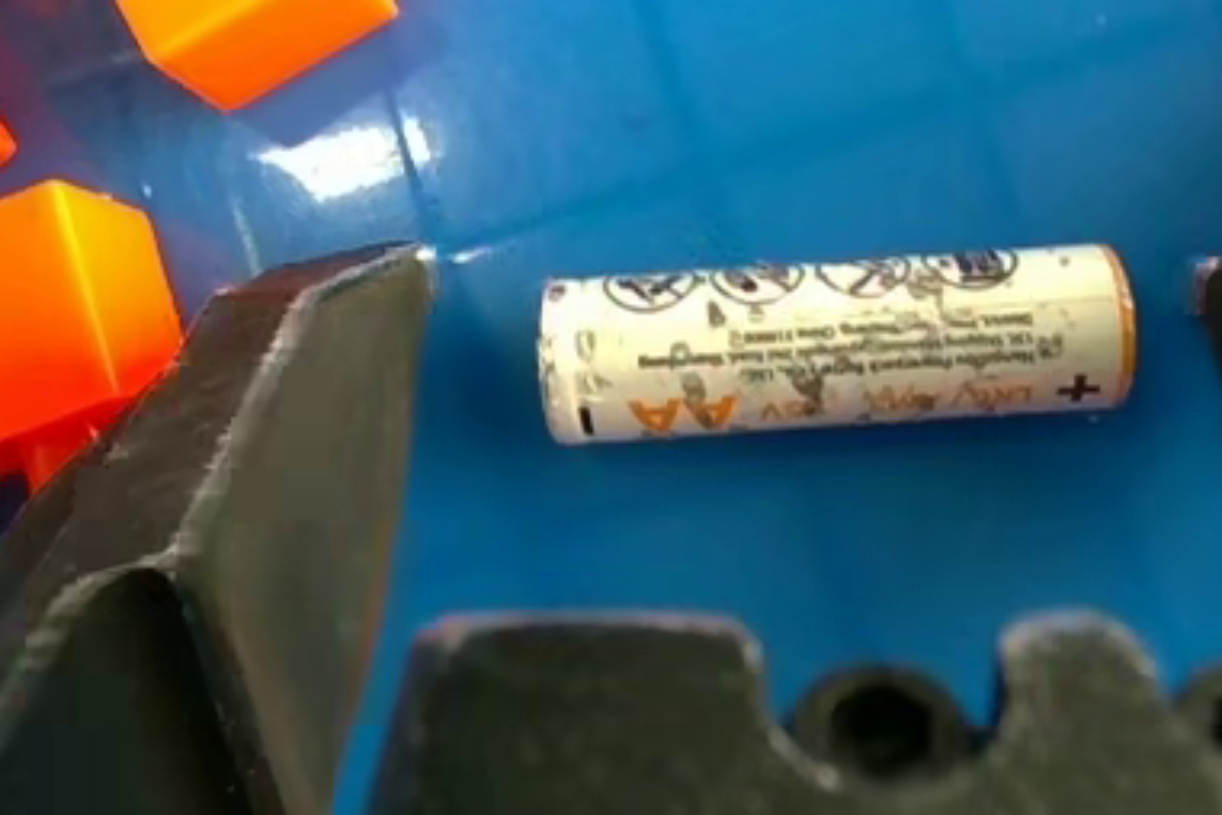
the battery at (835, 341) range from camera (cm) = 10.2
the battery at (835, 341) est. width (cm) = 1.4
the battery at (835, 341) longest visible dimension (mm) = 49
